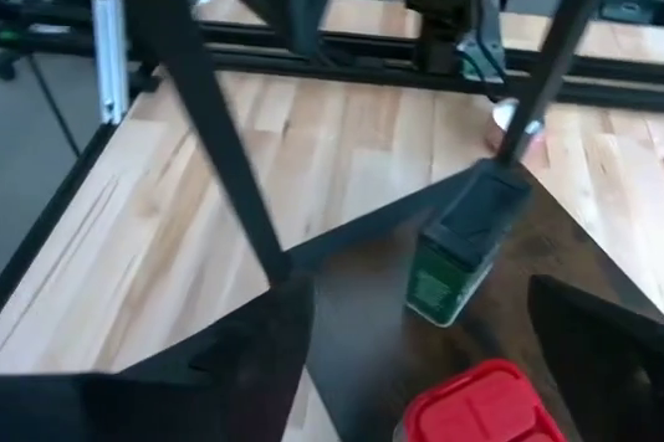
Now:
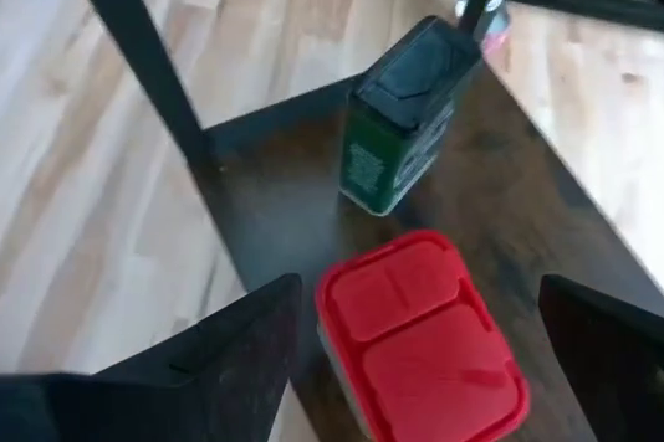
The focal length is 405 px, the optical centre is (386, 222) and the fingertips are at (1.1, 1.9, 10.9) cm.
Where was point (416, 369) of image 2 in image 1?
out of view
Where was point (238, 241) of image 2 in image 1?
[315, 356]
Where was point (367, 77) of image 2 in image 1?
[432, 218]
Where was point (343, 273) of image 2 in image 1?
[429, 404]
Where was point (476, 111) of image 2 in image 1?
[525, 218]
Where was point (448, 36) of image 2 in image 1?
[498, 176]
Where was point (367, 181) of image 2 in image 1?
[432, 300]
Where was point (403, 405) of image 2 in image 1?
out of view
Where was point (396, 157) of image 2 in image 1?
[460, 284]
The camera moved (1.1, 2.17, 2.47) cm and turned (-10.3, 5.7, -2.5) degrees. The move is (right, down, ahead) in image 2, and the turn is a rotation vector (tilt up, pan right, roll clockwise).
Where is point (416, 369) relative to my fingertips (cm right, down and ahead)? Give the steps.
In image 1: out of view, so can't triangulate
Depth ~ 11.5 cm
Right of the camera = (x - centre x) * depth / focal length = (416 - 386) * 11.5 / 405 = 0.9 cm
Down from the camera = (y - centre y) * depth / focal length = (369 - 222) * 11.5 / 405 = 4.2 cm
From the fingertips = (right, down, depth) - fingertips = (0.9, 4.2, 11.5) - (1.1, 1.9, 10.9) = (-0.2, 2.3, 0.6) cm
Between the fingers? no
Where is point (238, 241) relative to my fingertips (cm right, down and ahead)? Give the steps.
In image 1: (315, 356)
Lens distortion: small
Corrected for the turn = (315, 356) rotated by (10.3, -5.7, 2.5) degrees = (272, 277)
Shift in y = 277 - 241 = 36 px
Pixels from centre = 277 - 222 = 55 px
Depth = (focal length * move down - pixels from centre * move ahead) / shift = (405 * 2.17 - 55 * 2.47) / 36 = (878.85 - 135.85) / 36 = 743 / 36 = 20.6 cm
Right of the camera = (x - centre x) * depth / focal length = (238 - 386) * 20.6 / 405 = -7.5 cm
Down from the camera = (y - centre y) * depth / focal length = (241 - 222) * 20.6 / 405 = 1.0 cm
From the fingertips = (right, down, depth) - fingertips = (-7.5, 1.0, 20.6) - (1.1, 1.9, 10.9) = (-8.6, -0.9, 9.7) cm
Between the fingers? no
